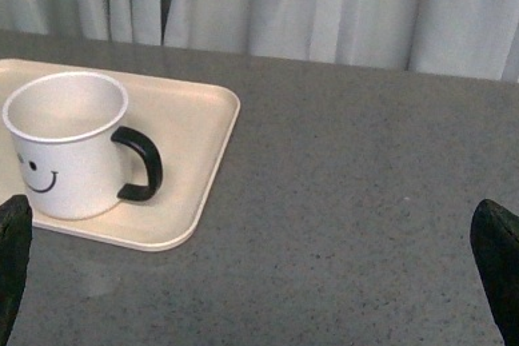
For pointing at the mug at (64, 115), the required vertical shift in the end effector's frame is down.
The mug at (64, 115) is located 39 cm from the end effector's fingertips.
